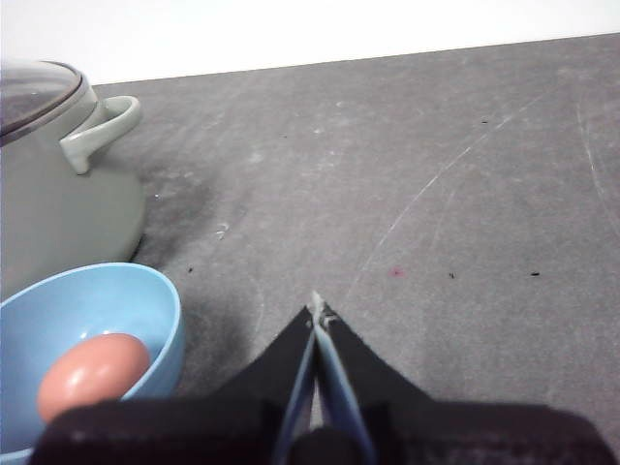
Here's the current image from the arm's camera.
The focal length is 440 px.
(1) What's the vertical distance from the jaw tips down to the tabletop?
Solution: The tips are 11.6 cm up.
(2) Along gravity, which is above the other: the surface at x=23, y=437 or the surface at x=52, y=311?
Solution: The surface at x=52, y=311 is higher.
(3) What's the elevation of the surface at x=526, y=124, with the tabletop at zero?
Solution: Its height is 0.0 cm.
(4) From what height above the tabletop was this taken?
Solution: The camera is at 21.7 cm.
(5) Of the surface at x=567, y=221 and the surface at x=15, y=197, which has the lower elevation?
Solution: The surface at x=567, y=221 is lower.
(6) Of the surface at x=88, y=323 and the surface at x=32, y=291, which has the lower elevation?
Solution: The surface at x=88, y=323 is lower.
